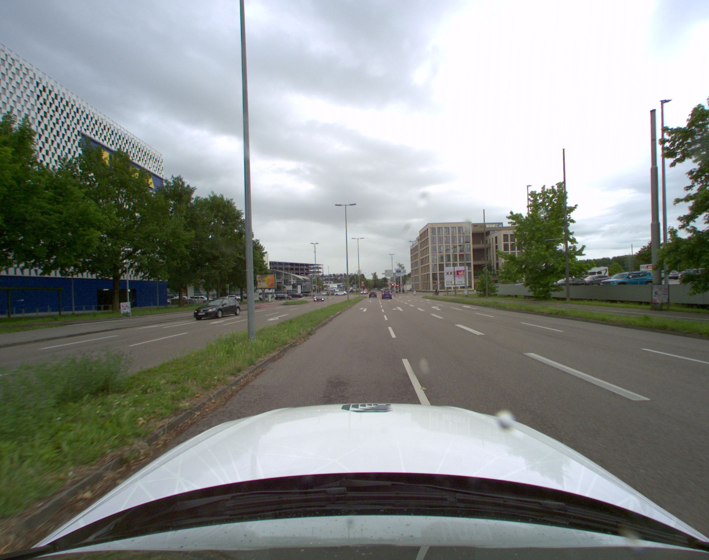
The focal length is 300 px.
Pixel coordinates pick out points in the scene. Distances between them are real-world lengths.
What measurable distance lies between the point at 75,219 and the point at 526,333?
28.1 metres

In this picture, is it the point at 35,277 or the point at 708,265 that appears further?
the point at 35,277

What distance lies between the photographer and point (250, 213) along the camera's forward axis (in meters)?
8.26

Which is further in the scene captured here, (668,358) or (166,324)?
(166,324)

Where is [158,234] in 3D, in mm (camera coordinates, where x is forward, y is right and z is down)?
(29425, -18551, -4298)

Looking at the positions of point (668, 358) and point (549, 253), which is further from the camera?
point (549, 253)

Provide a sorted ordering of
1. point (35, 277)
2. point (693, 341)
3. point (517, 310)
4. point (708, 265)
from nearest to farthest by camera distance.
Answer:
point (693, 341)
point (708, 265)
point (517, 310)
point (35, 277)

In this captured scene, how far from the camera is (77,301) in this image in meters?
40.9

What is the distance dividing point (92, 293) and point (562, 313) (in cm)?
5482

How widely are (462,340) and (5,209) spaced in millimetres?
29421

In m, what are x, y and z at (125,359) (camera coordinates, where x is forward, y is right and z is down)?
(4.59, -3.42, 1.19)

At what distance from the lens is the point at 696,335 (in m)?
8.45

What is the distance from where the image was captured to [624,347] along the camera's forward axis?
24.0 ft

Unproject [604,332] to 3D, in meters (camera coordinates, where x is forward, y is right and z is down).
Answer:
(9.73, 8.27, 1.72)

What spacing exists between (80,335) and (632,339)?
23011 millimetres

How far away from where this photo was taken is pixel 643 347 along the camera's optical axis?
7.25 m

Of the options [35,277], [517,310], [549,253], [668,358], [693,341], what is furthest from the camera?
[35,277]

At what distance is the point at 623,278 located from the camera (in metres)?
26.5

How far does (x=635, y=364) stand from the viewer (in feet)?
18.9

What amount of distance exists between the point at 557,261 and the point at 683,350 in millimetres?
20536

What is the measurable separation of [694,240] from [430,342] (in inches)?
469

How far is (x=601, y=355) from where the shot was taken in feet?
21.6

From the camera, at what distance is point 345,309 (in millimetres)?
24586
